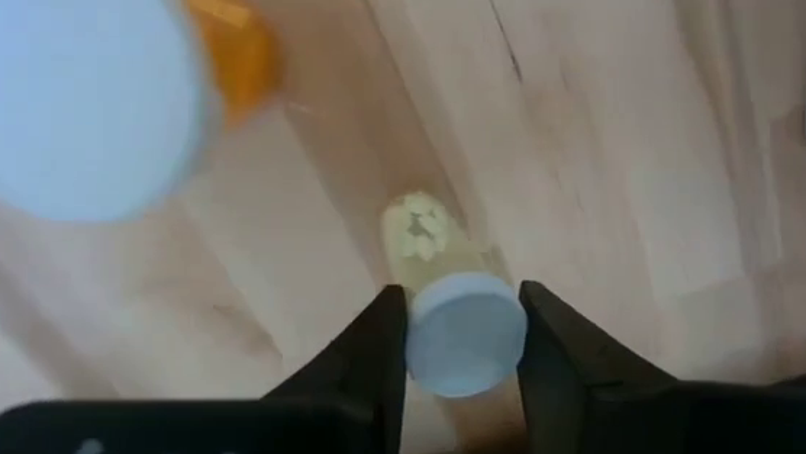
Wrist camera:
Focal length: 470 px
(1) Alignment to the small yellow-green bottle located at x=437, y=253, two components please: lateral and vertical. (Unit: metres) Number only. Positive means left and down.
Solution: [0.002, -0.009]
